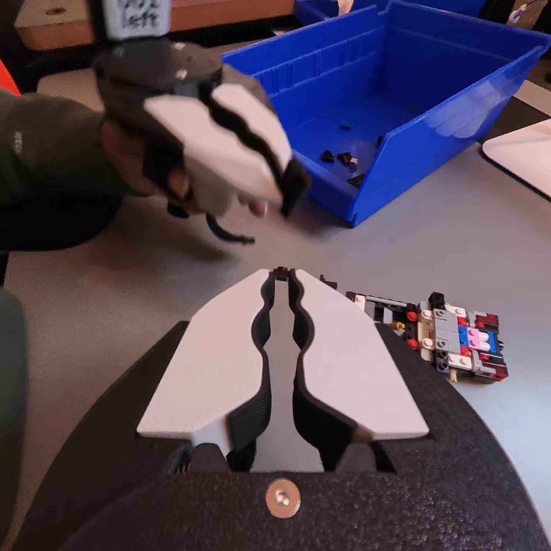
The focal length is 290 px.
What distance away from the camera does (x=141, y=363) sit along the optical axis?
80 millimetres

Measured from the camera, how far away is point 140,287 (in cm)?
26.8

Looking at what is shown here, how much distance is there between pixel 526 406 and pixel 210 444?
0.23 m

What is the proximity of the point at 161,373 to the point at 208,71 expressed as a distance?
0.634ft

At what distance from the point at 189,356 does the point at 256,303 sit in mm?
31

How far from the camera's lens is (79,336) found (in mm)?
240

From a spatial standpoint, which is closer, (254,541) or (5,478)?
(254,541)

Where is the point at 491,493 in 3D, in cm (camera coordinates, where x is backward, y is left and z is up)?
(-5.0, -4.0, -4.0)

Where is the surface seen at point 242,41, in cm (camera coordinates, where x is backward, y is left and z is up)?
(-66.4, 7.2, 49.5)

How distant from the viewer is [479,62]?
36.8 cm

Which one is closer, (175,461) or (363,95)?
(175,461)

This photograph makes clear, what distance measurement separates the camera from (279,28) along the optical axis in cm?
66.9

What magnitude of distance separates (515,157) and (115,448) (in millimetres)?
474

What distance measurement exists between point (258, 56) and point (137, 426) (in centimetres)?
38.6

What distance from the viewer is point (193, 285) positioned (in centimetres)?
26.7

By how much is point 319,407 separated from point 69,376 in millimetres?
231

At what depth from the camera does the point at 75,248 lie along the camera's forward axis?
30.2 cm

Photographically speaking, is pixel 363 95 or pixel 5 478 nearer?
pixel 5 478

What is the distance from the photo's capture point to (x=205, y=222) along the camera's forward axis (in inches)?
12.50

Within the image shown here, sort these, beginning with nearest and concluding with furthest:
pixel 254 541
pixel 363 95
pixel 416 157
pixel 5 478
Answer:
1. pixel 254 541
2. pixel 5 478
3. pixel 416 157
4. pixel 363 95

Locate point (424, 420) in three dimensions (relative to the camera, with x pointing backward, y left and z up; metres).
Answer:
(-0.063, -0.033, -0.033)

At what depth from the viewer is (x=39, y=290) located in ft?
0.89

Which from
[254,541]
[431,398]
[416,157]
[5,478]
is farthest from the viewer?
[416,157]
